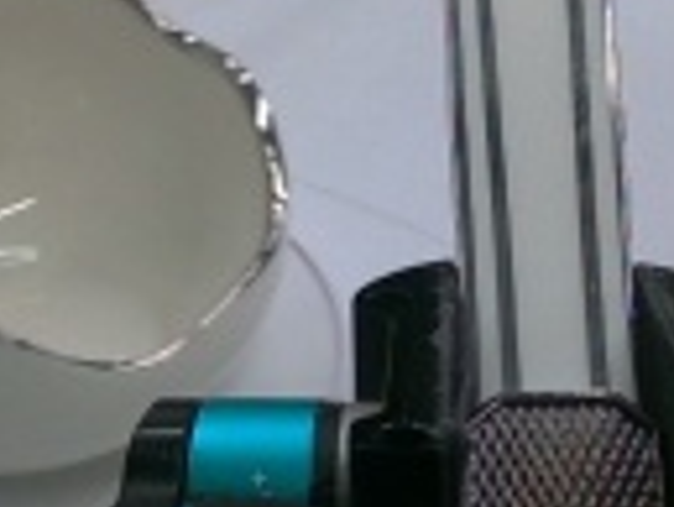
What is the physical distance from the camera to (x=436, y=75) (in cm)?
48.2

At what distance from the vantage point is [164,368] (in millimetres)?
256

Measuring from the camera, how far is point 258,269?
10.72 inches

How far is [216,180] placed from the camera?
1.021 ft

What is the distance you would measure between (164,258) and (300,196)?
98 mm

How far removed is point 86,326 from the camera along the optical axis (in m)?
0.32

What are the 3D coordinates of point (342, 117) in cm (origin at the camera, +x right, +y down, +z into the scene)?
(0.3, -5.3, 45.3)

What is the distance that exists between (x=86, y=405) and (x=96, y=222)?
0.09 m

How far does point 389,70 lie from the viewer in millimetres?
481

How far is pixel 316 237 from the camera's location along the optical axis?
39.5 centimetres

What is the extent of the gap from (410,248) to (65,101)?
133mm

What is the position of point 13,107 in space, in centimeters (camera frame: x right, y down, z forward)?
(-8.6, -3.9, 31.4)

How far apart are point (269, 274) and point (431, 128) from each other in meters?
0.19

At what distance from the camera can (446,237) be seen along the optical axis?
40.1 cm

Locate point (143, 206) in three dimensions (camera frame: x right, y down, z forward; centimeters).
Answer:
(-5.3, -1.3, 32.5)

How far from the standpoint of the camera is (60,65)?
314 mm
